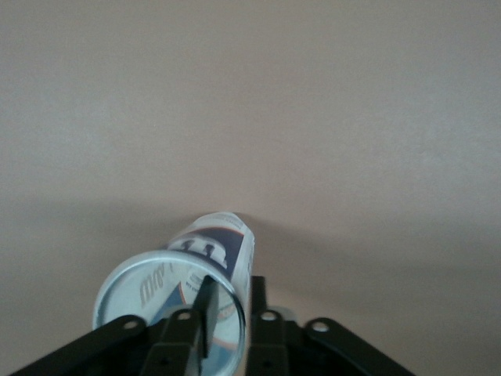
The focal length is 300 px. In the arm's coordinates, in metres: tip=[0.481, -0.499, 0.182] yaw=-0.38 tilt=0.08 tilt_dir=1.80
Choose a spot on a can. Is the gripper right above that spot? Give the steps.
Can: pixel (223, 247)
Spot straight below the gripper: (233, 306)
Gap right in the picture ~ -0.010 m
Gap up in the picture ~ 0.025 m
Picture right, in the arm's axes = (cos(yaw), sin(yaw)) = (cos(-0.38), sin(-0.38)) = (0.929, -0.371)
Picture up, in the arm's axes = (-sin(yaw), cos(yaw)) = (0.371, 0.929)
Move = gap right * picture right + gap up * picture up = -0.010 * (0.929, -0.371) + 0.025 * (0.371, 0.929) = (0.000, 0.027) m
Goal = tip + move = (0.481, -0.499) + (0.000, 0.027) = (0.481, -0.472) m
Distance to move = sqrt(0.000**2 + 0.027**2) = 0.027 m
Lined up (within 0.02 m)? 0.027 >= 0.02, so no
